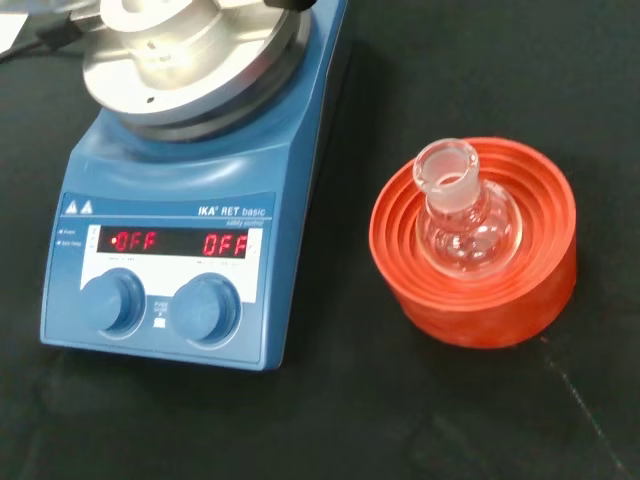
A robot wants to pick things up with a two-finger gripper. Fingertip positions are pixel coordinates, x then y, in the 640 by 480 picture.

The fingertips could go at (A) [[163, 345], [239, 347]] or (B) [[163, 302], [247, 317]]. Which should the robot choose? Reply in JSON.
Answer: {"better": "B", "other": "slips"}

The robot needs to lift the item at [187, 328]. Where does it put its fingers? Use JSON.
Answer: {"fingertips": [[189, 360], [215, 260]]}

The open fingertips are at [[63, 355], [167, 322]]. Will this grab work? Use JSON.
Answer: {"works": false, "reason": "slips"}

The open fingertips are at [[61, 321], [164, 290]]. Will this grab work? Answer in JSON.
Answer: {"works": true}

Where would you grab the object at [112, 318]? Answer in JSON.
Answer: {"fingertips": [[99, 350], [122, 257]]}

